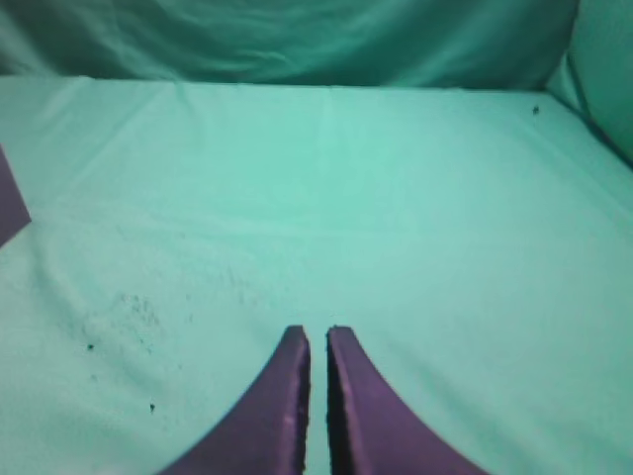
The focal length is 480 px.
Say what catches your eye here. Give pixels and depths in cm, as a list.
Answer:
- cube (11,204): 37.7 cm

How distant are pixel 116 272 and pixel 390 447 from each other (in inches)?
12.35

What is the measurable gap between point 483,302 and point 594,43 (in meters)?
0.31

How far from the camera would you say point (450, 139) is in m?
0.48

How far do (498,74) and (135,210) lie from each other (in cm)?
42.4

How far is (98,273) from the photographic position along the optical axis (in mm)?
340

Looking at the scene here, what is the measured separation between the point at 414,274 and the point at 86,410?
8.17 inches

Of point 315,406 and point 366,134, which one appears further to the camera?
point 366,134

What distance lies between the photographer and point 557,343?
0.27 meters

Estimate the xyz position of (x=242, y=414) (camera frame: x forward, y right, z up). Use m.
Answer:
(0.078, -0.012, -0.031)

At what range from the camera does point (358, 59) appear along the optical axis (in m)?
0.58

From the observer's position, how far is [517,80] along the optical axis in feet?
1.85

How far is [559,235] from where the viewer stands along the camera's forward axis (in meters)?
0.35

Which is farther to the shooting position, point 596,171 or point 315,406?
point 596,171

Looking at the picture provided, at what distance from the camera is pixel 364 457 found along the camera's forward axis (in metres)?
0.06

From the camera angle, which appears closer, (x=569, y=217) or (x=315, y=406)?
(x=315, y=406)

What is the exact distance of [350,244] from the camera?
35.5cm

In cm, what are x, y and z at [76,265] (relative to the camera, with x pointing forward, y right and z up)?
(34.8, -17.2, -3.3)
